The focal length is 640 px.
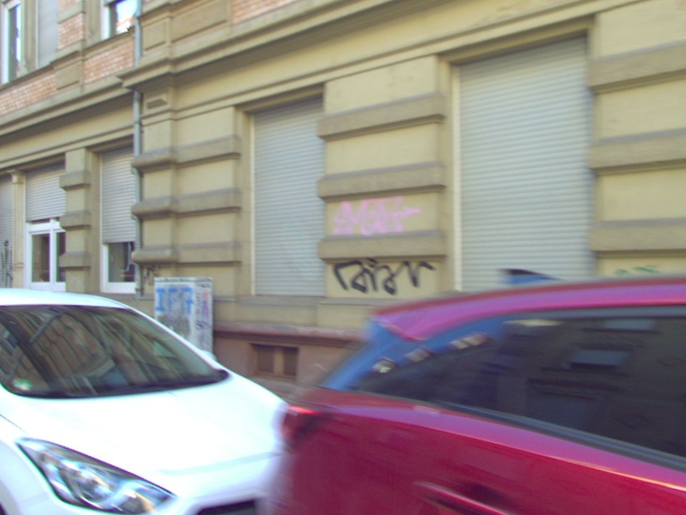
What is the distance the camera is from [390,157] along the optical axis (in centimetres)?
666

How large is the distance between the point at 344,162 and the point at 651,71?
2.94 metres

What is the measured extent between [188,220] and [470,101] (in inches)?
157

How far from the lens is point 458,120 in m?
6.47

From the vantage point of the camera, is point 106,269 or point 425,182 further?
point 106,269

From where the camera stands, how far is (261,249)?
8.02 meters

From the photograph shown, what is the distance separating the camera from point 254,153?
8117 millimetres

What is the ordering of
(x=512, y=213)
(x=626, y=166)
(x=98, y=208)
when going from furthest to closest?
1. (x=98, y=208)
2. (x=512, y=213)
3. (x=626, y=166)

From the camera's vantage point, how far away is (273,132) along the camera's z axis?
7.92 metres

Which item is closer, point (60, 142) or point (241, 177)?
point (241, 177)

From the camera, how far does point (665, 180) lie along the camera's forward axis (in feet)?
17.2

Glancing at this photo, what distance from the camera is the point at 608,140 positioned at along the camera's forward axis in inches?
212

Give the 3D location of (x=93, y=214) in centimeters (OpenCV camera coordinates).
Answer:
(-413, -69, 1016)

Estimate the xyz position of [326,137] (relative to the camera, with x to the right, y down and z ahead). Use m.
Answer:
(-0.20, -1.29, 7.07)

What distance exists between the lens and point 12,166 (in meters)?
11.5

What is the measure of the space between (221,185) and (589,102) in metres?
4.36

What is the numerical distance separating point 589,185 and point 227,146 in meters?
4.21

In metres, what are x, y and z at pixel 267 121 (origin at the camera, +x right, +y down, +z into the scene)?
(-0.97, -1.67, 8.00)

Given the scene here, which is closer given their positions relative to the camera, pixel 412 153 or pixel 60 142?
pixel 412 153

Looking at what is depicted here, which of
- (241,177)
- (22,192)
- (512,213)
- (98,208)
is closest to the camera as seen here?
(512,213)

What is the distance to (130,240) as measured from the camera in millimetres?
9853

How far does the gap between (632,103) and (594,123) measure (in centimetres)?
45

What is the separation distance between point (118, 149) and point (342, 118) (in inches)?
185
